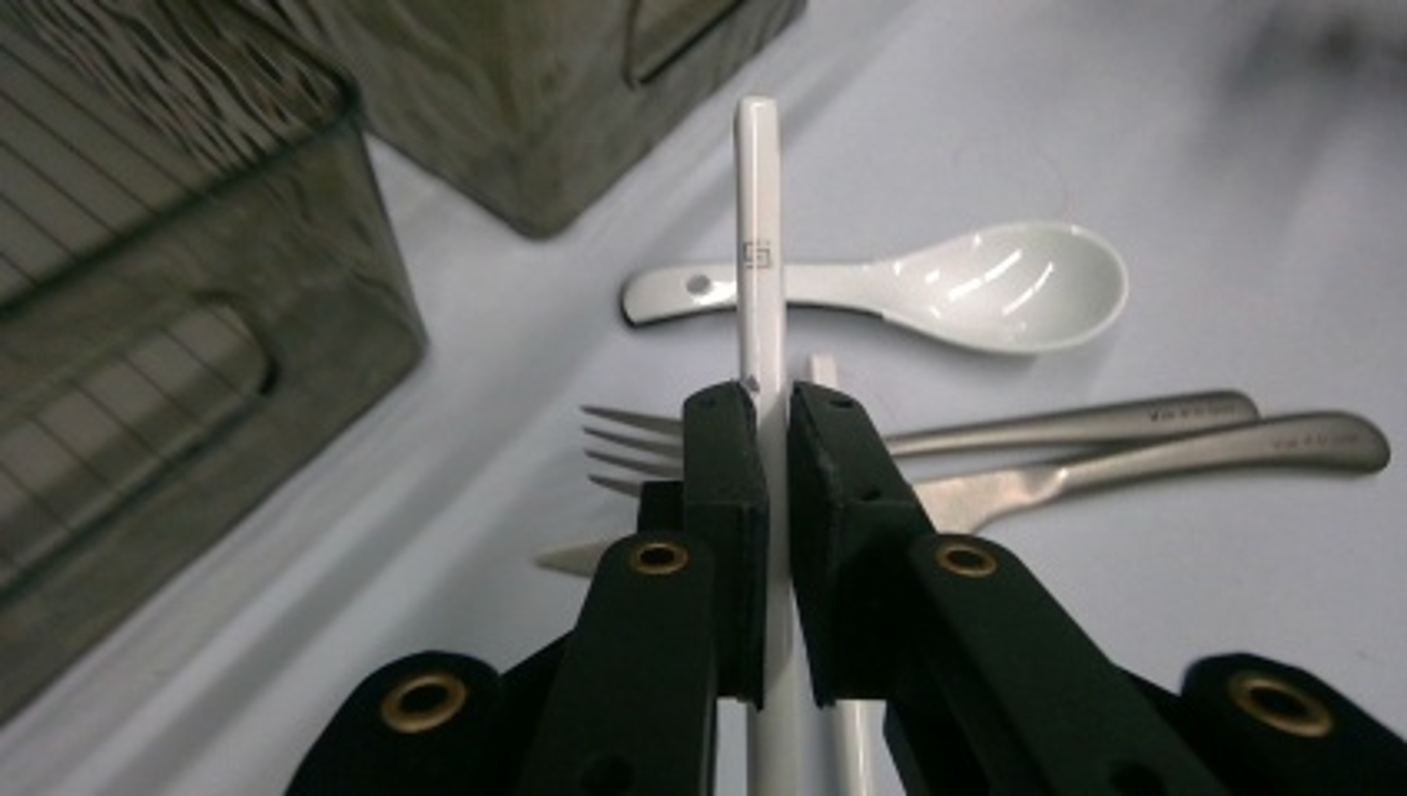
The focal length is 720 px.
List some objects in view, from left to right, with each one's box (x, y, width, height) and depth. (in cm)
1. transparent gray plastic basket: [0, 0, 425, 720]; 11.3 cm
2. transparent gray plastic basket: [242, 0, 564, 239]; 16.2 cm
3. silver metal fork: [584, 391, 674, 103]; 17.9 cm
4. white ceramic spoon: [621, 222, 507, 133]; 20.1 cm
5. silver metal knife: [913, 411, 477, 123]; 19.3 cm

